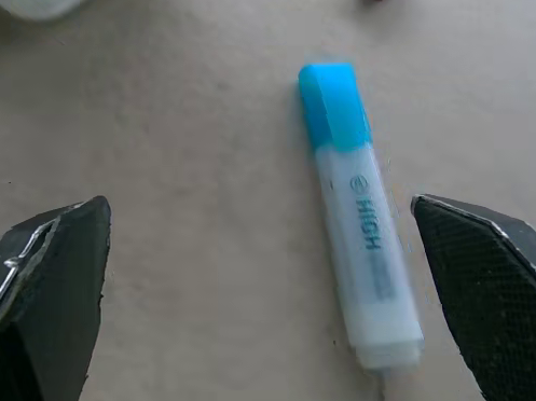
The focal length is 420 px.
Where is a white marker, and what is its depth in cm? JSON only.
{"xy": [382, 321], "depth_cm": 14.4}
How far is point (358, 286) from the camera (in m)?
0.150
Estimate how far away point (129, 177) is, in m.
0.169
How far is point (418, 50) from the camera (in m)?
0.207
